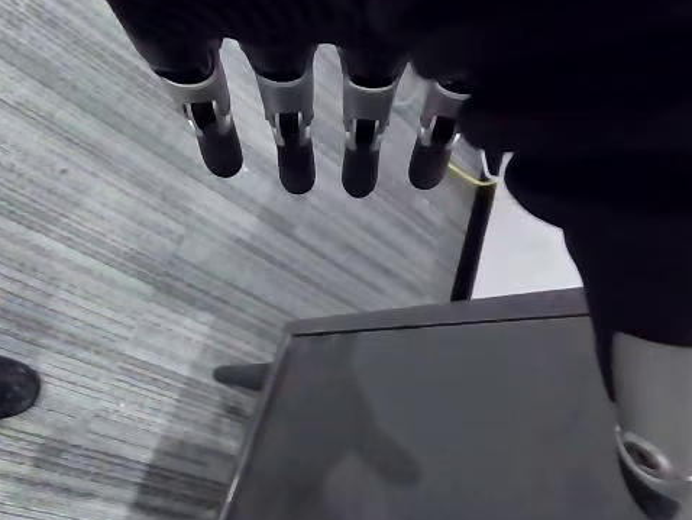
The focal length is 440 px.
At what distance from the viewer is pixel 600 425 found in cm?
19.0

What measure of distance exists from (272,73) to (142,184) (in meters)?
0.546

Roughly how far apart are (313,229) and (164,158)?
9.60 inches

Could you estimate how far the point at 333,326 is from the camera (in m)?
0.441

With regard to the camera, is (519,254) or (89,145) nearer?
(89,145)

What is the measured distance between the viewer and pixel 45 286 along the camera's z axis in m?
0.539

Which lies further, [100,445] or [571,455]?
[100,445]

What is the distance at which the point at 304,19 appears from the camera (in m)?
0.070

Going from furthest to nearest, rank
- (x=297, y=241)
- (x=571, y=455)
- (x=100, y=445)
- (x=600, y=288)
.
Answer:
(x=297, y=241) > (x=100, y=445) > (x=571, y=455) > (x=600, y=288)

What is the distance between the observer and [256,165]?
698 mm

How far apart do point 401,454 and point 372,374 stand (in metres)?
0.074

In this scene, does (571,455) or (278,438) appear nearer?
(571,455)

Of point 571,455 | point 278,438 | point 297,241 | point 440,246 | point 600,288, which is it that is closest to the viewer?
point 600,288

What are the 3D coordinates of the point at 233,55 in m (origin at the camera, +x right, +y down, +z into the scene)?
(-0.177, -0.324, 0.701)

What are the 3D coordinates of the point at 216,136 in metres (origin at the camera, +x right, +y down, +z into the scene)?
(-0.039, -0.038, 0.137)

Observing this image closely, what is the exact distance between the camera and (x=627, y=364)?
2.40 inches

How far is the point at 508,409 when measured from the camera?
232mm

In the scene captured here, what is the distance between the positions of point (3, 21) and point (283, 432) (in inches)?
23.21

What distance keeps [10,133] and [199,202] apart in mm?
220

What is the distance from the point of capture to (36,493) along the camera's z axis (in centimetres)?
50.7

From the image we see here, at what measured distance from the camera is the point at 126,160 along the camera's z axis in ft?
1.973

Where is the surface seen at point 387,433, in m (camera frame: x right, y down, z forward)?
(0.029, 0.119, 0.302)

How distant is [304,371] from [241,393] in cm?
22.9
